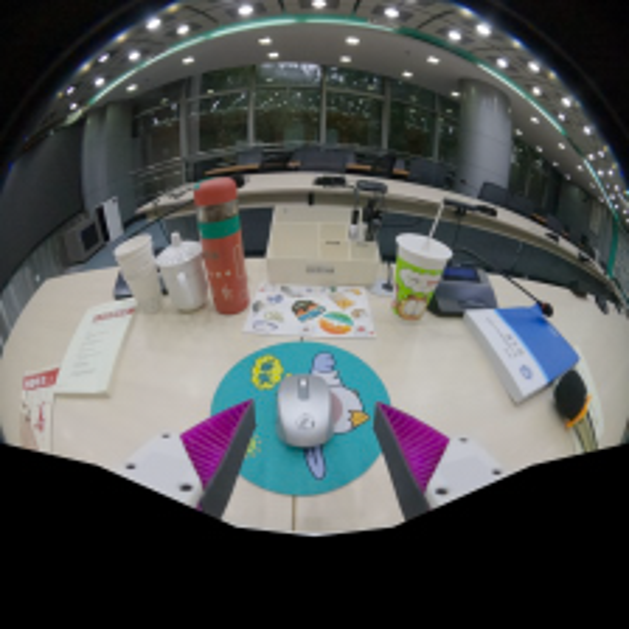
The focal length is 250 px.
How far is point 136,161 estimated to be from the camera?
10.666 ft

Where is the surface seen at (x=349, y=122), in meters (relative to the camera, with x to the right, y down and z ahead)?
(0.696, -3.845, 3.763)

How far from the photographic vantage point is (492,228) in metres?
1.408

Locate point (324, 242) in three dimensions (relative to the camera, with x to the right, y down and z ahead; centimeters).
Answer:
(1.9, -14.6, 49.1)

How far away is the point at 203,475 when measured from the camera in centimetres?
7.6

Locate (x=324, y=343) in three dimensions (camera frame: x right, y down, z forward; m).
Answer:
(0.014, 0.045, 0.364)

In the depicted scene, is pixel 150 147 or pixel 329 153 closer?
pixel 329 153

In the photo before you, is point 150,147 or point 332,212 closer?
point 332,212

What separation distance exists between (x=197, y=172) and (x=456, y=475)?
5.026 meters

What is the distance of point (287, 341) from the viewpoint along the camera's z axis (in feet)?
1.211

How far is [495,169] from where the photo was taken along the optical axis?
245.7cm

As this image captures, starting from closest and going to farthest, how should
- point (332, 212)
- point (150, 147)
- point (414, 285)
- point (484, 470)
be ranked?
point (484, 470), point (414, 285), point (332, 212), point (150, 147)

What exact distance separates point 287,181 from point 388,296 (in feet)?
4.871

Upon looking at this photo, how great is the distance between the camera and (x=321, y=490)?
0.200 m

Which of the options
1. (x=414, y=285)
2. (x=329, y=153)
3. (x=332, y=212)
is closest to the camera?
(x=414, y=285)

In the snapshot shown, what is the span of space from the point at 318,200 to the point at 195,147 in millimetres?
4240

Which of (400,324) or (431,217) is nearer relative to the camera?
(400,324)

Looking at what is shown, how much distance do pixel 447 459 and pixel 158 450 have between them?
0.127m

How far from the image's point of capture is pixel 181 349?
34.5 centimetres

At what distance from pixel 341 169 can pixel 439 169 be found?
148.8 centimetres

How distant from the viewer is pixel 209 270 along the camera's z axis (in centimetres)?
36.5

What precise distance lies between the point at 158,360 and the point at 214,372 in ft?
0.344

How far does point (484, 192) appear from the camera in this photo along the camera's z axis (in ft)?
8.137
